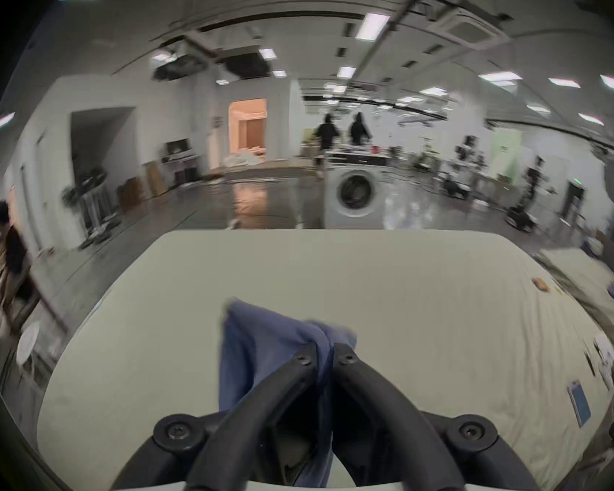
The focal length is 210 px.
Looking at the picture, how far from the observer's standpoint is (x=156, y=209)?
341.3 cm

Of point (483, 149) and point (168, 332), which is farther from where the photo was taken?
point (483, 149)

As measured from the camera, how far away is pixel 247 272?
0.67m

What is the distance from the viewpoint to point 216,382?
33.6cm

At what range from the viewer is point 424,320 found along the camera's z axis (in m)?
0.46

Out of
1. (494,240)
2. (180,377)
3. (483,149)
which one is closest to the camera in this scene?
(180,377)

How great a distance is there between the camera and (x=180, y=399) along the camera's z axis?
0.29 m

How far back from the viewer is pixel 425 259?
0.72 meters

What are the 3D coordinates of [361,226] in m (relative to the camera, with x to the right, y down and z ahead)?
(0.552, -0.199, 2.063)

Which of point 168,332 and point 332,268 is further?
point 332,268

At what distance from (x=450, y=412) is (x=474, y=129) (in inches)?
316.53

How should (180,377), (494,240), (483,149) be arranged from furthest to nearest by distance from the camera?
(483,149)
(494,240)
(180,377)

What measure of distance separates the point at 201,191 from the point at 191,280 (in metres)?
4.56

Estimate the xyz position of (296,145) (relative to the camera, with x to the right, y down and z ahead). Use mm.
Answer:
(-417, -3453, 6657)

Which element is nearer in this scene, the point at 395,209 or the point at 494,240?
the point at 494,240

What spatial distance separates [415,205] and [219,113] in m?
6.43

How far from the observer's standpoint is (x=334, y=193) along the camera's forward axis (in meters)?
1.95

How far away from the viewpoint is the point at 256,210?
9.667 ft

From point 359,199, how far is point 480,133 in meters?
6.74

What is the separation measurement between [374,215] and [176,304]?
1.91 metres

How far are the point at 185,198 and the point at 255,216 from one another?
93.14 inches

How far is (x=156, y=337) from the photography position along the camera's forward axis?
41.5 cm

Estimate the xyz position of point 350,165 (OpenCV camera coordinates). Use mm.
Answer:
(390, -745, 1806)
